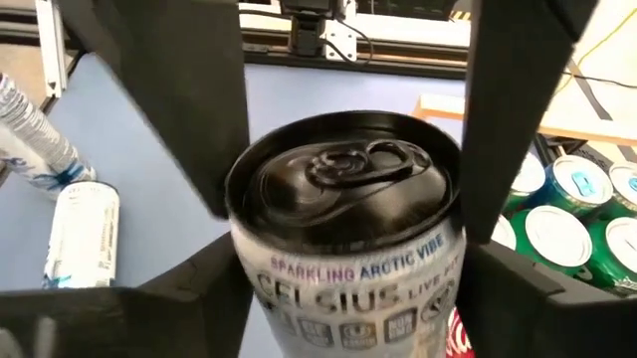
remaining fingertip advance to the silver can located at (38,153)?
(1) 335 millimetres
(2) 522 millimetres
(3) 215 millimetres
(3) 215 millimetres
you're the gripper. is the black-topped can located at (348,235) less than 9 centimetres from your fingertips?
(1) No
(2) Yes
(2) Yes
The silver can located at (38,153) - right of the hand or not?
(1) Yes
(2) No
(2) No
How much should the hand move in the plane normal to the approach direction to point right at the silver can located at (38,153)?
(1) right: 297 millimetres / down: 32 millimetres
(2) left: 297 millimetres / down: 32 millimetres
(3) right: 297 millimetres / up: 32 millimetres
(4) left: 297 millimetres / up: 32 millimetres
(2) left: 297 millimetres / down: 32 millimetres
